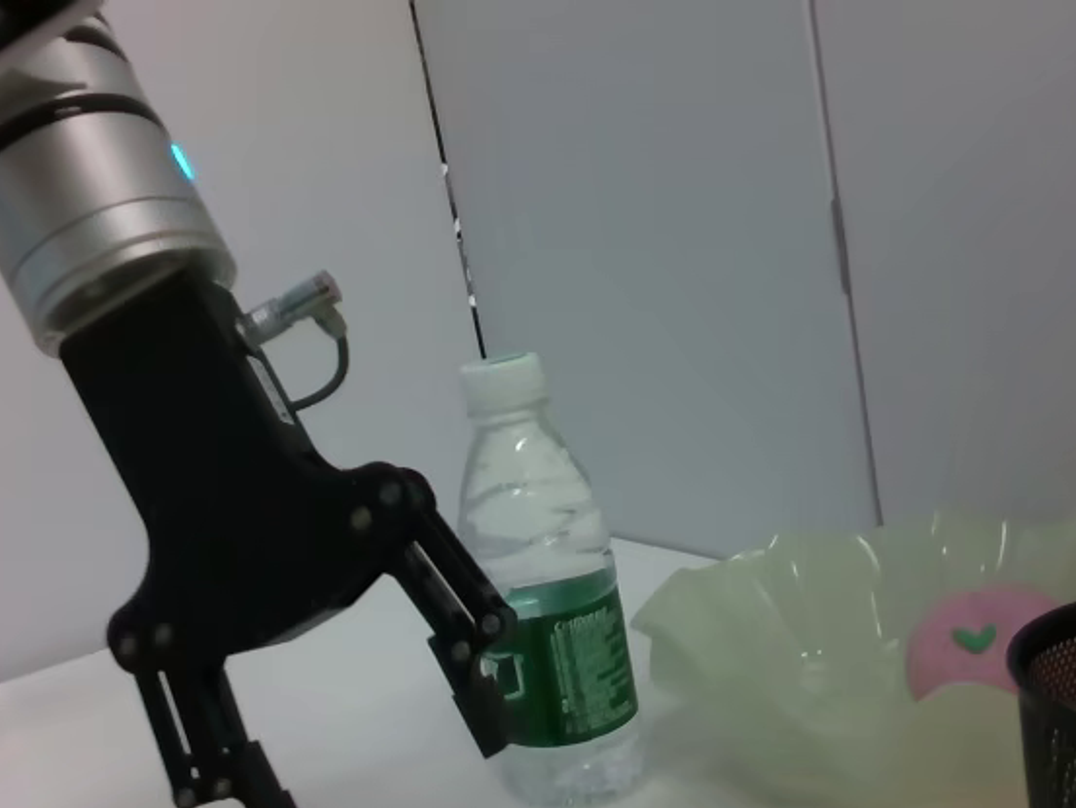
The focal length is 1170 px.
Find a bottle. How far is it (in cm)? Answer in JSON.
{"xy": [532, 520], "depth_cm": 44.2}
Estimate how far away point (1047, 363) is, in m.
0.509
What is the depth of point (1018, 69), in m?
0.485
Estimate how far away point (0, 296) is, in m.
0.768
